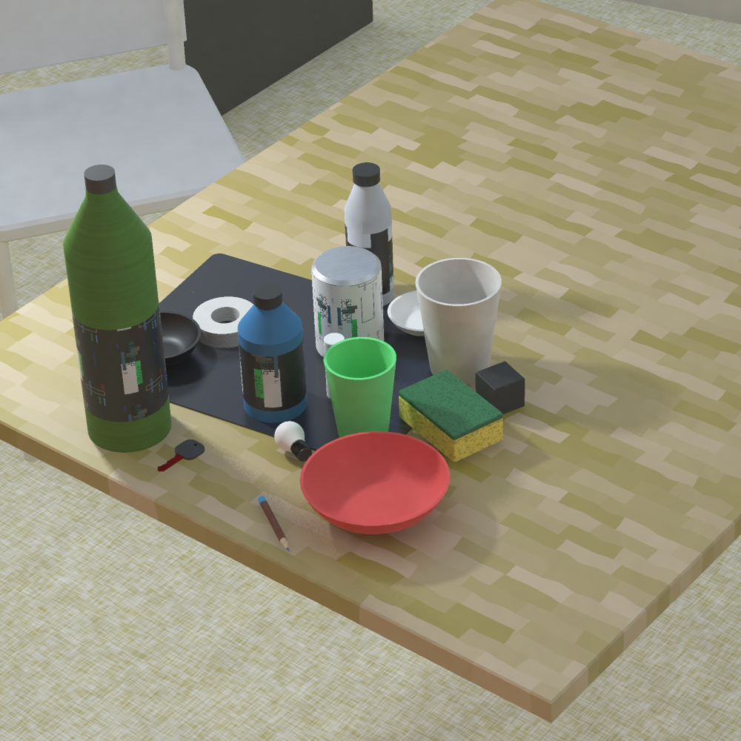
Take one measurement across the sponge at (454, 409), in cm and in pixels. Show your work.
Real span ≈ 7.2 cm
Edge pixels: (428, 441), (472, 389)
Apparent span = √((472 − 428)² + (441 − 389)²) = 68 px
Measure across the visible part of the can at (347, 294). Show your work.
Real span ≈ 9.8 cm
Edge pixels: (345, 246), (350, 337)
Apparent span = √((350 − 345)² + (337 − 246)²) = 91 px
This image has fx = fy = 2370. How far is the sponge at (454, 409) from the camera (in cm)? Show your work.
Distance from the camera = focal length × real span ÷ apparent span = 2370 × 7.2 ÷ 68 = 250.9 cm
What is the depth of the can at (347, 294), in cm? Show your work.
Distance from the camera = focal length × real span ÷ apparent span = 2370 × 9.8 ÷ 91 = 255.2 cm
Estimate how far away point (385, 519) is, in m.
2.335
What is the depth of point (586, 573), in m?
2.267
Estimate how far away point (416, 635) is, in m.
2.207
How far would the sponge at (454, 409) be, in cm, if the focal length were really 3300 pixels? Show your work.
Distance from the camera = focal length × real span ÷ apparent span = 3300 × 7.2 ÷ 68 = 349.4 cm
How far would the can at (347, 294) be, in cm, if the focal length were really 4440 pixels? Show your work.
Distance from the camera = focal length × real span ÷ apparent span = 4440 × 9.8 ÷ 91 = 478.2 cm
